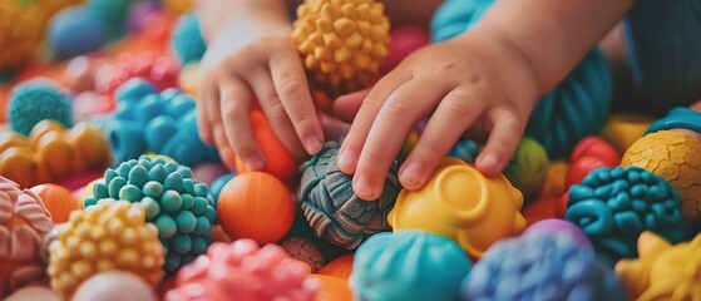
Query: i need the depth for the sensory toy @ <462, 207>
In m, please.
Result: About 0.489 m.
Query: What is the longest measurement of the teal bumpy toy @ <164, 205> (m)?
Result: Maybe 0.051 m.
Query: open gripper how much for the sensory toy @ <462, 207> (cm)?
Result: My estimate is 5.2 cm.
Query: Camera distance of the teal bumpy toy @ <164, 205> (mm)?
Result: 499 mm, roughly.
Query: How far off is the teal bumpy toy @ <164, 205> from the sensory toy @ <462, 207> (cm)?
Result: Just about 12.6 cm.
